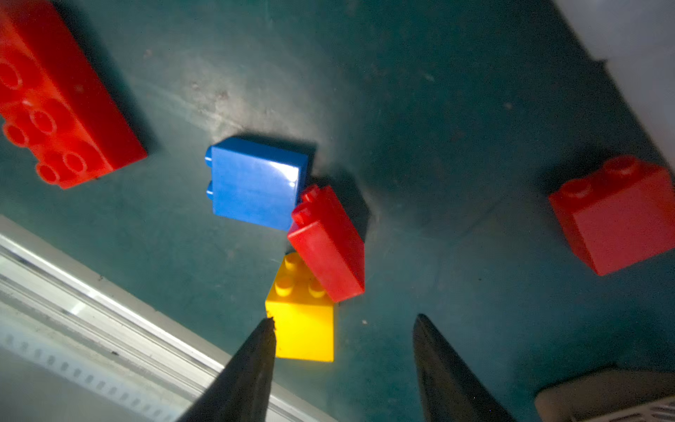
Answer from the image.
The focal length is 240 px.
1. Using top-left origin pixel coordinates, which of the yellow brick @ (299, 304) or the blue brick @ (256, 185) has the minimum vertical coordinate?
The blue brick.
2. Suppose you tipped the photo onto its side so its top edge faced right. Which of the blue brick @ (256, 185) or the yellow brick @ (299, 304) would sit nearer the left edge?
The yellow brick.
